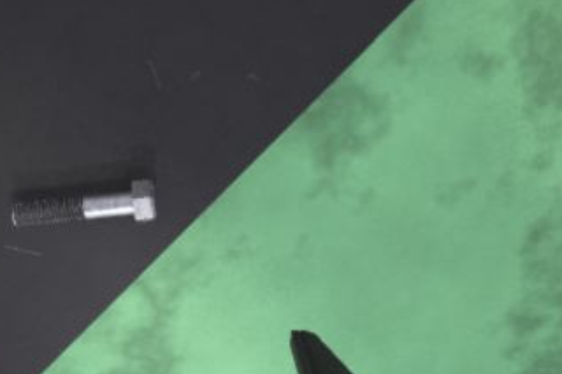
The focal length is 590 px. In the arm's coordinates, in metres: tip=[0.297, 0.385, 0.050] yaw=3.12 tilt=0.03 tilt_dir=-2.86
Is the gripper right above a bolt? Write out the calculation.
Bolt: at (90, 206)
Where the gripper would land: (143, 208)
Offset right in the picture: about -0.017 m
Offset up in the picture: about 0.001 m
Picture right, in the arm's axes = (cos(yaw), sin(yaw)) = (cos(3.12), sin(3.12)) = (-1.000, 0.022)
Picture up, in the arm's axes = (-sin(yaw), cos(yaw)) = (-0.022, -1.000)
Move = offset right * picture right + offset up * picture up = -0.017 * (-1.000, 0.022) + 0.001 * (-0.022, -1.000) = (0.017, -0.001) m
Goal = tip + move = (0.297, 0.385) + (0.017, -0.001) = (0.314, 0.384) m
Length of the move = sqrt(0.017^2 + (-0.001)^2) = 0.017 m
Lined up (within 0.02 m)? 0.017 < 0.02, so yes
